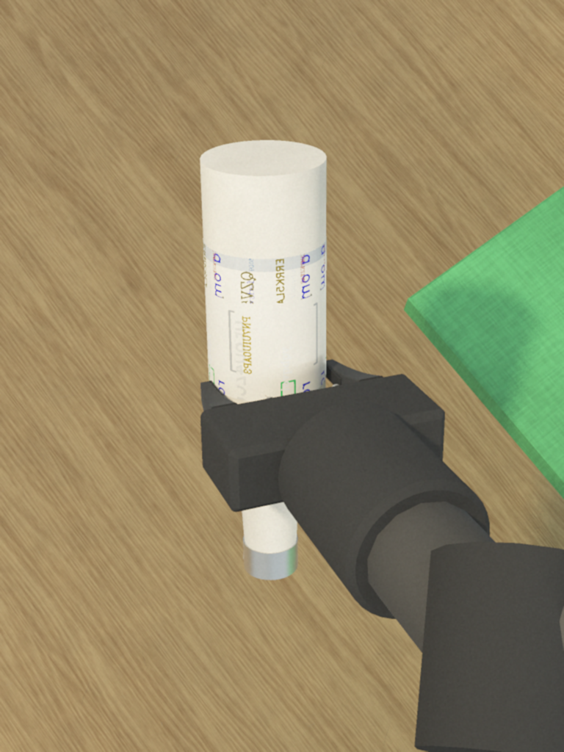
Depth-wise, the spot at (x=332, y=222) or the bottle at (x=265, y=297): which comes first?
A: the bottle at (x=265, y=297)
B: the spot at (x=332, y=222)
A
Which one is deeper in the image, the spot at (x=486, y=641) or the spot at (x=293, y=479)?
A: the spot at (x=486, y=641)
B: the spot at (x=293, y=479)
B
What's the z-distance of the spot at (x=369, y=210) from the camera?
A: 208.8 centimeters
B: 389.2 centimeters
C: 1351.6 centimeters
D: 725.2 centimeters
A
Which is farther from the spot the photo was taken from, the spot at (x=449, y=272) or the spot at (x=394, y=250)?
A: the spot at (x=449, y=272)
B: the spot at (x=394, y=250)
B
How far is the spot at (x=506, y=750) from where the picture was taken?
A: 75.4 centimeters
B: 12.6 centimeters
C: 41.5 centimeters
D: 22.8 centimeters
C
